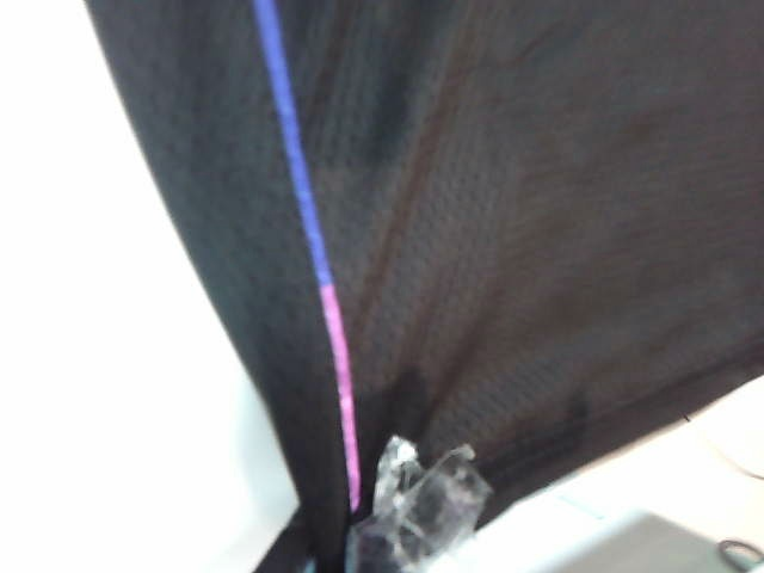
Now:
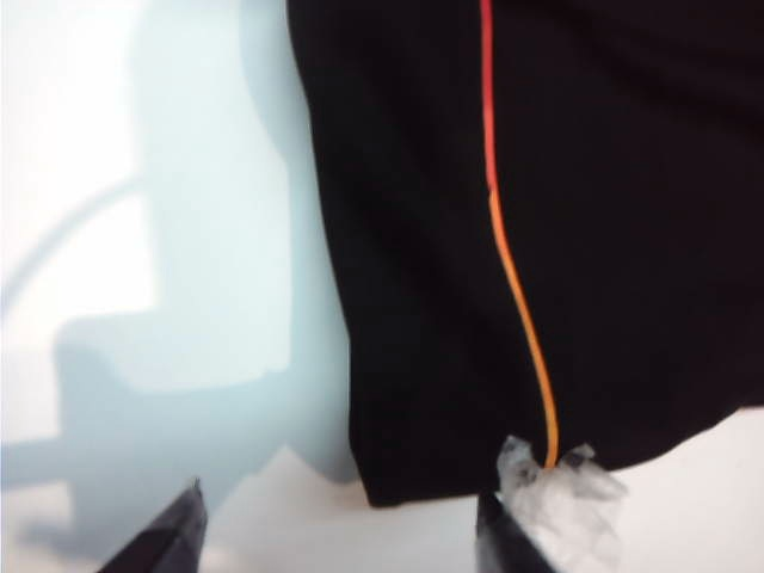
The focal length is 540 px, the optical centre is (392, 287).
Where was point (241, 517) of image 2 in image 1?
out of view
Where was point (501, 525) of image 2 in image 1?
on the gripper
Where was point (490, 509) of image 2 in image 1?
on the gripper
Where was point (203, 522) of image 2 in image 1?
on the gripper
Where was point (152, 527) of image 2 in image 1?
on the gripper
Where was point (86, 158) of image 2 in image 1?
out of view
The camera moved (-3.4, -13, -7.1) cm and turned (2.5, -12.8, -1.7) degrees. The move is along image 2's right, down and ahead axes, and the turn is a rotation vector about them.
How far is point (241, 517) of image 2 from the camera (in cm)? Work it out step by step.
Same point in image 1: out of view, so can't triangulate
Depth by eye: about 14.9 cm
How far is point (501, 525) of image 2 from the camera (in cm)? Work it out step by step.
Same point in image 1: it moves with the camera, so can't triangulate
Depth by eye: about 8.4 cm
